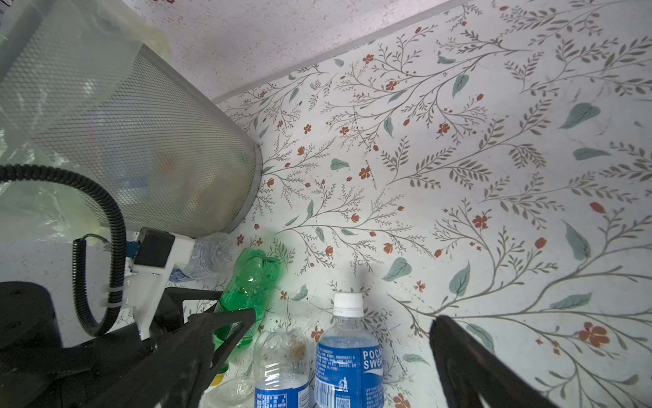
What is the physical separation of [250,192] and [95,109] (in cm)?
21.3

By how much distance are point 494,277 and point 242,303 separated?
28.8cm

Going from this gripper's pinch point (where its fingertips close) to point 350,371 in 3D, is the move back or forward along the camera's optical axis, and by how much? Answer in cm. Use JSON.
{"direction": "forward", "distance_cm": 10.1}

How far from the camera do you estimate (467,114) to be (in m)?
0.28

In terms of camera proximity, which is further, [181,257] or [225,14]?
[225,14]

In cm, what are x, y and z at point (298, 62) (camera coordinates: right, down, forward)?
(-5.4, -28.3, 50.5)

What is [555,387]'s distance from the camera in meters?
0.18

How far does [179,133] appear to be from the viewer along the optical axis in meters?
0.29

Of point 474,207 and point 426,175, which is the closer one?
point 474,207

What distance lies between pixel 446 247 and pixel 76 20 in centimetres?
39.8

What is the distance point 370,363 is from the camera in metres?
0.20

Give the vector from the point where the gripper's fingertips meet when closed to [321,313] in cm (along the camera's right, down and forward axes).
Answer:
(-0.3, 8.2, 19.1)

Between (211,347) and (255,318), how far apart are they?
0.21 m

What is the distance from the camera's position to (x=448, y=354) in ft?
0.28

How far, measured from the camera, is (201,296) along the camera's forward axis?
0.977ft

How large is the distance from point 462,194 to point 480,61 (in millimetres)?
168

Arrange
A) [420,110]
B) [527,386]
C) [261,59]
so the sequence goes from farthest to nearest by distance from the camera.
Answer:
1. [261,59]
2. [420,110]
3. [527,386]

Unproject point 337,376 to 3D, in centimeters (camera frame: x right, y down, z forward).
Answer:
(1.3, 14.3, 19.8)

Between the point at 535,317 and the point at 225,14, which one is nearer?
the point at 535,317

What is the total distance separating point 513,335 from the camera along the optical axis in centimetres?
19.8

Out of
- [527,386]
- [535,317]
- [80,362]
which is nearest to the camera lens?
[527,386]

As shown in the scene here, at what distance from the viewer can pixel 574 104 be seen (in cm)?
22.9

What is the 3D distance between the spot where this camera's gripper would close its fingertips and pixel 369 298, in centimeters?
18.6

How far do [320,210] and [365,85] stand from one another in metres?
0.20

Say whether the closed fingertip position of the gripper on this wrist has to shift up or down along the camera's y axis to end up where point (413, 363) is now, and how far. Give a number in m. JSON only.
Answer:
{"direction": "down", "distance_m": 0.100}

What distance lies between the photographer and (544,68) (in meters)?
0.25

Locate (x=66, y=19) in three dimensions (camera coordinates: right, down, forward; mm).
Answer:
(-217, -141, 191)
